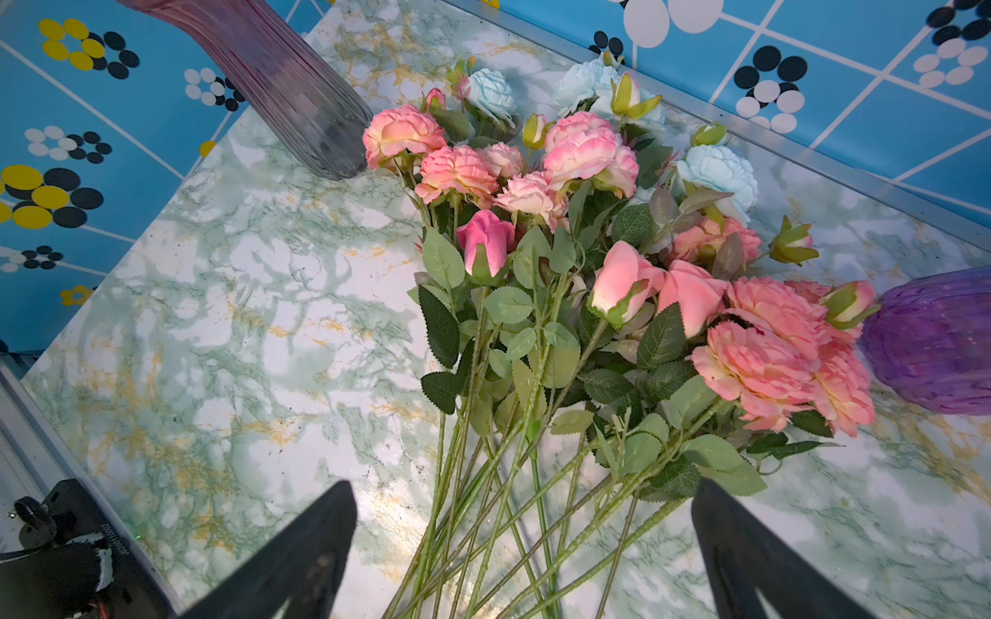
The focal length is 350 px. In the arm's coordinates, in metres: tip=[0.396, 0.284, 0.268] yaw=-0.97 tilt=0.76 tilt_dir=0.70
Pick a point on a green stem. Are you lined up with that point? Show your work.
Green stem: pixel (627, 523)
Going straight down, the gripper lands at: (540, 438)
Error right in the image ≈ 0.072 m
Error up in the image ≈ -0.060 m
Image right, in the arm's axes = (cos(yaw), sin(yaw)) = (cos(-0.97), sin(-0.97)) = (0.565, -0.825)
Image up, in the arm's axes = (-sin(yaw), cos(yaw)) = (0.825, 0.565)
Move = error right * image right + error up * image up = 0.072 * (0.565, -0.825) + (-0.060) * (0.825, 0.565) = (-0.009, -0.093) m
New position = tip + move = (0.396, 0.284) + (-0.009, -0.093) = (0.387, 0.191) m
Distance to move = sqrt((-0.009)^2 + (-0.093)^2) = 0.093 m
Lined up (within 0.02 m)? 0.093 >= 0.02, so no
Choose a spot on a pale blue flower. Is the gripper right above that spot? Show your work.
Pale blue flower: pixel (710, 166)
Going straight down, the gripper lands at: (540, 438)
Error right in the image ≈ 0.134 m
Error up in the image ≈ 0.193 m
Image right, in the arm's axes = (cos(yaw), sin(yaw)) = (cos(-0.97), sin(-0.97)) = (0.565, -0.825)
Image up, in the arm's axes = (-sin(yaw), cos(yaw)) = (0.825, 0.565)
Move = error right * image right + error up * image up = 0.134 * (0.565, -0.825) + 0.193 * (0.825, 0.565) = (0.235, -0.002) m
New position = tip + move = (0.396, 0.284) + (0.235, -0.002) = (0.631, 0.282) m
Distance to move = sqrt(0.235^2 + (-0.002)^2) = 0.235 m
Lined up (within 0.02 m)? 0.235 >= 0.02, so no
